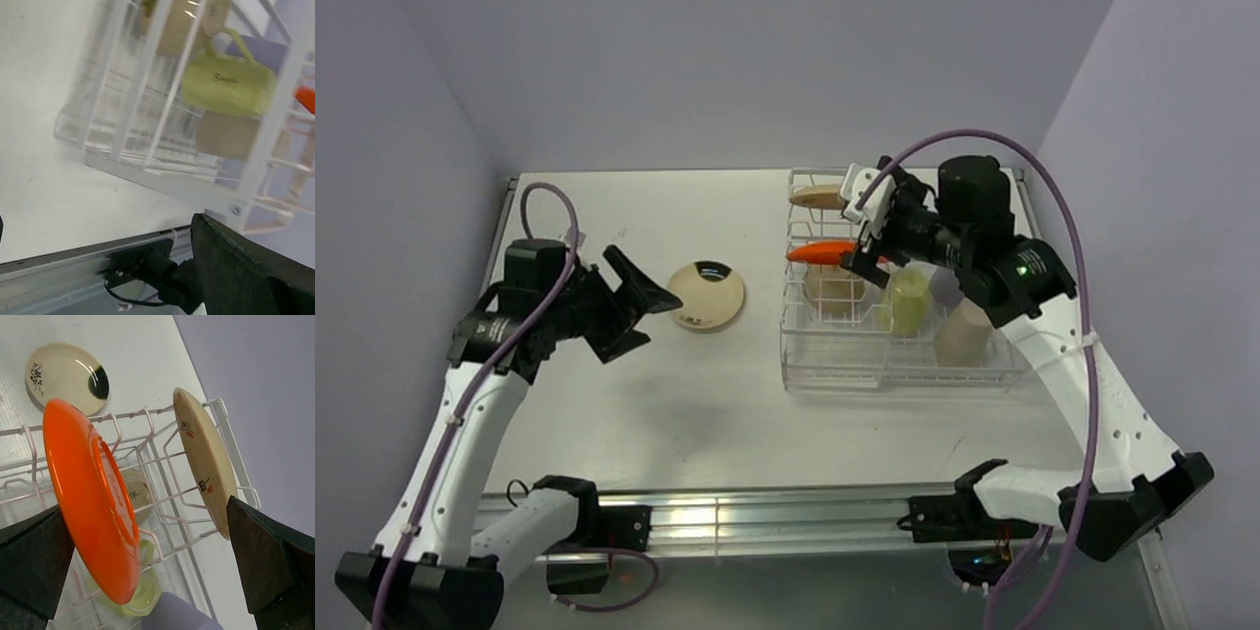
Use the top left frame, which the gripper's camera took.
The gap between the jaw tips and the yellow-green cup located at x=225, y=85 is about 38 cm.
